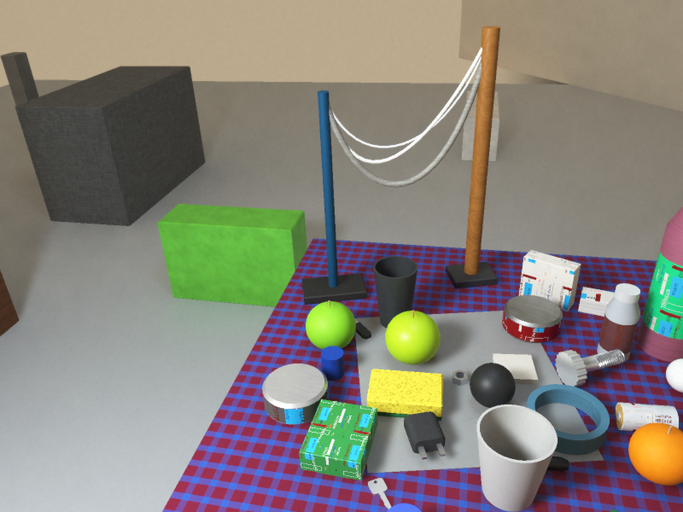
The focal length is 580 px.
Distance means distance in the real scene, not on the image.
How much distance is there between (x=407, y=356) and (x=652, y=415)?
0.988 feet

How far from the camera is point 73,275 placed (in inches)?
91.32

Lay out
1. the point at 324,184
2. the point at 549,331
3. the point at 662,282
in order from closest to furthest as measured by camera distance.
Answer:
the point at 662,282 → the point at 549,331 → the point at 324,184

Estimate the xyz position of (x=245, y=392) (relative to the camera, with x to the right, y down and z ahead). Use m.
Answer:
(-0.131, 0.186, 0.786)

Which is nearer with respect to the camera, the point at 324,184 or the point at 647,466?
the point at 647,466

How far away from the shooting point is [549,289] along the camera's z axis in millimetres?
925

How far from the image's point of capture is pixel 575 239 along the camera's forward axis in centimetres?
241.8

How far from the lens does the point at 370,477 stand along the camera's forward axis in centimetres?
65.6

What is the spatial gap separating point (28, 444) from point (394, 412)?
124.8cm

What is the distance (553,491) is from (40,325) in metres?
1.891

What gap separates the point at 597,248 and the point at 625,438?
180.8 centimetres

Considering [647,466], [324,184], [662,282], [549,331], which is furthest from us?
[324,184]

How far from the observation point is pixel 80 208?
270.7 cm

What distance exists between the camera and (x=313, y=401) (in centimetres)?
72.1

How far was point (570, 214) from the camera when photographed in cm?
262.6

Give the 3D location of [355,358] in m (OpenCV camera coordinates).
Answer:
(0.020, 0.150, 0.840)

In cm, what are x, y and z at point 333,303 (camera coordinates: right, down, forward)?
(-1.2, 7.0, 84.8)

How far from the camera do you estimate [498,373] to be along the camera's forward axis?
71.8 cm

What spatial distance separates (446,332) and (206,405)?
3.216 ft

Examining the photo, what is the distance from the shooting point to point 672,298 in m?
0.768

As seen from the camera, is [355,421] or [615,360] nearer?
[355,421]

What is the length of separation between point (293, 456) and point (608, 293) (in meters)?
0.560
